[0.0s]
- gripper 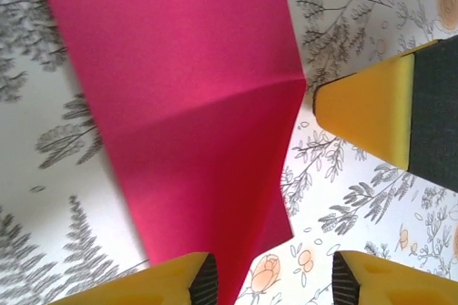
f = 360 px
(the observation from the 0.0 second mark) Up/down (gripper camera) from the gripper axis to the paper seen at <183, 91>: Up
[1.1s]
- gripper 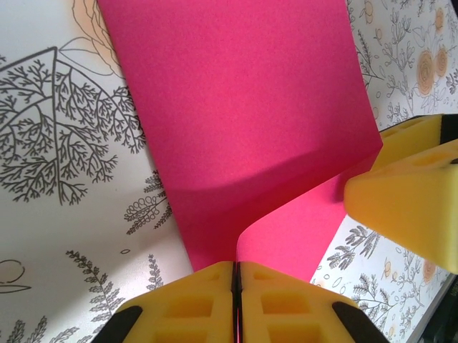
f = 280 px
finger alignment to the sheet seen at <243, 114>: 3mm to the right, then 43mm up
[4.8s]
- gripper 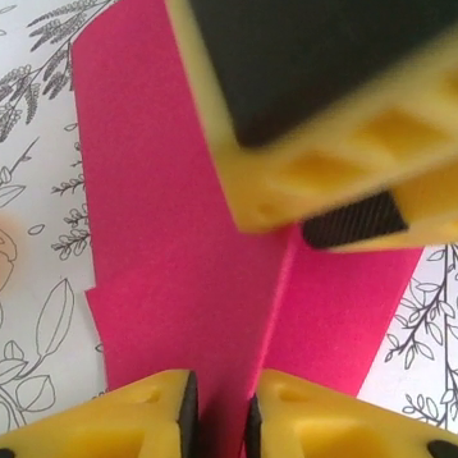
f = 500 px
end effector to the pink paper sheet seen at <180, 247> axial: 36mm
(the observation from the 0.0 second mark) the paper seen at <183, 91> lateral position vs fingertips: 34mm to the left
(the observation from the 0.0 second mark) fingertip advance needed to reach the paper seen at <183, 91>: 58mm
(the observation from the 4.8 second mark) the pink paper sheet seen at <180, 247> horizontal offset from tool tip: 9mm to the left
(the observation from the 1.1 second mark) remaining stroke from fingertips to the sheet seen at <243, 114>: 44mm
